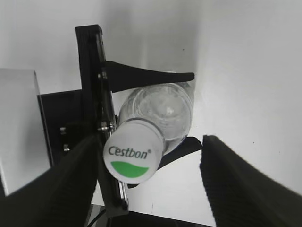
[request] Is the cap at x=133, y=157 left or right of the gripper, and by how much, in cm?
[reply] 0.9 centimeters to the left
